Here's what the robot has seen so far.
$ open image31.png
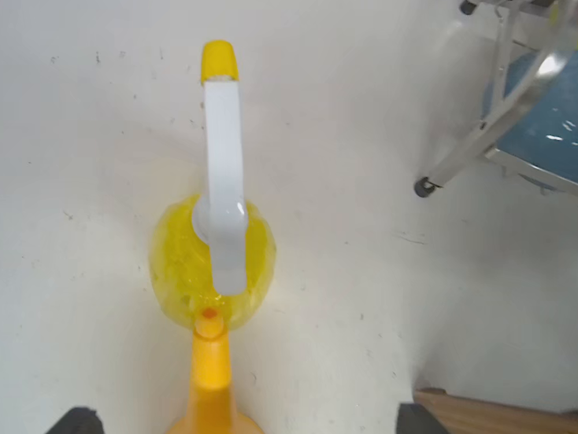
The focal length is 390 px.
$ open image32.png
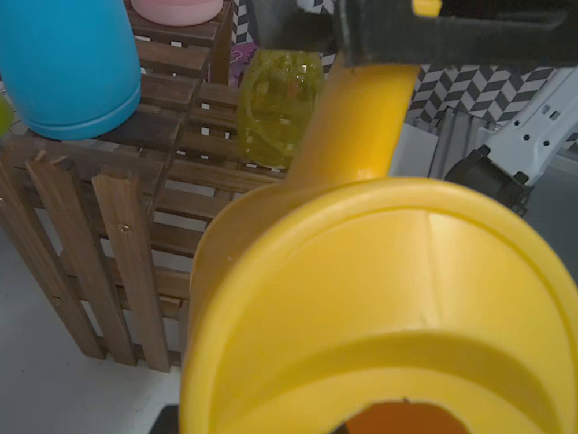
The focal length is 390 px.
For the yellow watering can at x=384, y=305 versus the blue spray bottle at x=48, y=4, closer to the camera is the yellow watering can.
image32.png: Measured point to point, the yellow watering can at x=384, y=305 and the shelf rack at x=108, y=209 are 173mm apart.
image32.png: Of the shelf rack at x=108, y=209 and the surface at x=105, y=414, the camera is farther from the surface at x=105, y=414.
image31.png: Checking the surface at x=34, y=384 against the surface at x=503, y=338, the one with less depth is the surface at x=34, y=384.
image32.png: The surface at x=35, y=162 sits 182mm from the camera.
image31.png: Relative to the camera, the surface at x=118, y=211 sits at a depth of 310mm.
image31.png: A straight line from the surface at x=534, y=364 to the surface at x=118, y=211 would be 367mm long.
